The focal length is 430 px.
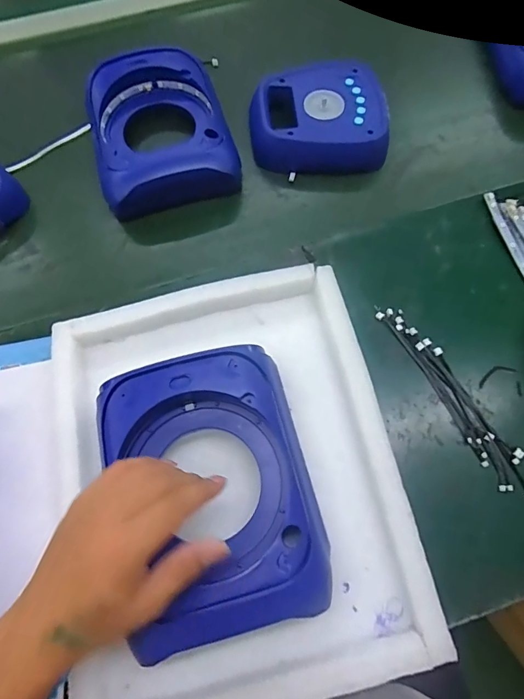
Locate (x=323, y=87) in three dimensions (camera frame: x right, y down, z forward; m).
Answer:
(0.082, -0.351, 0.572)

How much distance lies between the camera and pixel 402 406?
1.413ft

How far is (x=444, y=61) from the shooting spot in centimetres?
63.8

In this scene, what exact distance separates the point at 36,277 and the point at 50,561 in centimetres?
35.1

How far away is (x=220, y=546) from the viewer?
277 mm

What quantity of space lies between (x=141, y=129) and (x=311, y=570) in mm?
606

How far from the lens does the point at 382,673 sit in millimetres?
314

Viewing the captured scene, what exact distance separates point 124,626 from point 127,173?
45.9 centimetres

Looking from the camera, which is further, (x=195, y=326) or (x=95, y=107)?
(x=95, y=107)

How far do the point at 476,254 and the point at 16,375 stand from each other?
1.736 feet

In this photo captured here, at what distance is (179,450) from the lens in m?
0.38

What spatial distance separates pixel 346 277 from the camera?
1.598 ft

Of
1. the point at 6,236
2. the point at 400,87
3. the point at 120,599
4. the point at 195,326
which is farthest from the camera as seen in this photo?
the point at 400,87

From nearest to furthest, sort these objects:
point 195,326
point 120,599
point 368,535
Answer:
1. point 120,599
2. point 368,535
3. point 195,326

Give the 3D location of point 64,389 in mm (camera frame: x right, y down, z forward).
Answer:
(-188, 38, 407)

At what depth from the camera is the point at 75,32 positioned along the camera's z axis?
2.353ft

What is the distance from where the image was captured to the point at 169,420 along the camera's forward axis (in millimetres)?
384

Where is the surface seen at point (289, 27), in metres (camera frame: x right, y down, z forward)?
(0.040, -0.478, 0.635)

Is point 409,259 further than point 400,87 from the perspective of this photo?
No

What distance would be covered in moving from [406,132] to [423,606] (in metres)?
0.56

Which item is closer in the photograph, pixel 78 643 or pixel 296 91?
pixel 78 643

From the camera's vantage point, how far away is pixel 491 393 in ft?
1.42

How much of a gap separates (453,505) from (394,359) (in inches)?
5.87
